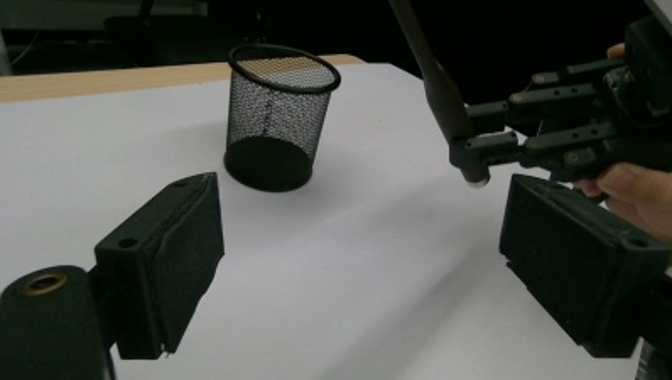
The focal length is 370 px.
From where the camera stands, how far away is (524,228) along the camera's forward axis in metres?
0.092

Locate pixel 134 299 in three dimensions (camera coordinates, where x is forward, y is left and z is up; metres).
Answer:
(0.069, 0.038, -0.021)

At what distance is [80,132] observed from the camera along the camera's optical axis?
32.1 cm

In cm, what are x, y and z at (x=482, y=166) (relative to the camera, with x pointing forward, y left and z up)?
(23.5, -9.4, 1.5)

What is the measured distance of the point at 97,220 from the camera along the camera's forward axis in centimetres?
25.2

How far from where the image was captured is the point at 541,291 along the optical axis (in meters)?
0.087

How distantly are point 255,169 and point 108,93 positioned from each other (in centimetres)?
20.1

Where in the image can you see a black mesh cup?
[277, 119]

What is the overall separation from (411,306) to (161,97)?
1.110ft

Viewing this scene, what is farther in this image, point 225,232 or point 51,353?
point 225,232

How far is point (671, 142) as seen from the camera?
0.195 metres

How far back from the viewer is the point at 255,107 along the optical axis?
27.7 centimetres

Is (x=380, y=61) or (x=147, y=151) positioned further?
(x=380, y=61)

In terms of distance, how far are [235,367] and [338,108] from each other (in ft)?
1.182

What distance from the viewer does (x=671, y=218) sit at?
229 millimetres

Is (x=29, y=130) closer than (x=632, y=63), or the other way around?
(x=632, y=63)

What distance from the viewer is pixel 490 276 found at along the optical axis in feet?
1.003

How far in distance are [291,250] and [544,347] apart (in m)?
0.197
